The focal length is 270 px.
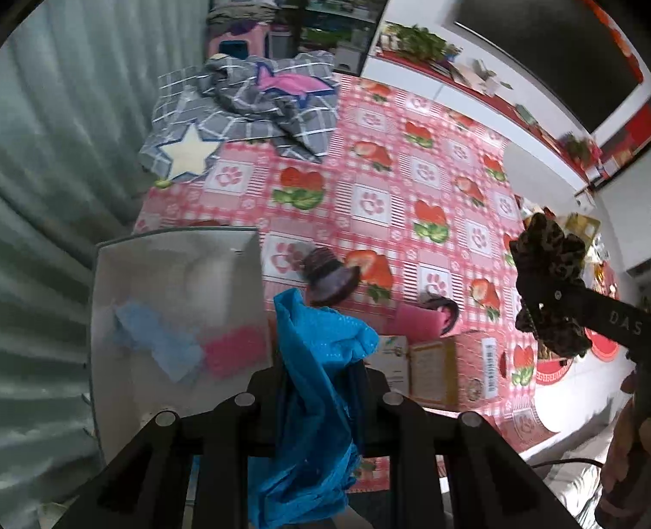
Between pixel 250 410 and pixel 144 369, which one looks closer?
pixel 250 410

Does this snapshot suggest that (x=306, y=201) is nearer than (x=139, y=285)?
No

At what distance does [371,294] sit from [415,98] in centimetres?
53.4

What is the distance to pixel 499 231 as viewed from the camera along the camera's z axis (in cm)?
50.2

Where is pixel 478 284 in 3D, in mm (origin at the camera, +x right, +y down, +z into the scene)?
(288, 33, 435)

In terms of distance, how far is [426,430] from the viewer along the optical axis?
0.196ft

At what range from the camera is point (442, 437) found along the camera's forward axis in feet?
0.20

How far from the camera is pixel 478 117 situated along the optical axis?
1.61m

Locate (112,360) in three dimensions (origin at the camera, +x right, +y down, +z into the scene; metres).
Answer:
(-0.254, 0.110, 0.223)

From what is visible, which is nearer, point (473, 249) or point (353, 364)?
point (353, 364)

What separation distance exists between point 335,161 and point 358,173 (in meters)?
0.05

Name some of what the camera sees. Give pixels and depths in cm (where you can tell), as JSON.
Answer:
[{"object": "white open box", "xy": [109, 290], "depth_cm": 24.3}, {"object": "purple-brown scrunchie", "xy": [328, 273], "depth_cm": 32.8}, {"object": "bright blue mesh cloth", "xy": [319, 346]}]

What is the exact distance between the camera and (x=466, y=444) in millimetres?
53

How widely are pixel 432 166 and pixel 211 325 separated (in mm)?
526

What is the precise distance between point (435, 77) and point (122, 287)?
6.564 ft

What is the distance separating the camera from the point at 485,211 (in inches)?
20.20

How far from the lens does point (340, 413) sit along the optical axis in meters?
0.08

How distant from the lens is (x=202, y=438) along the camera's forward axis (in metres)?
0.06
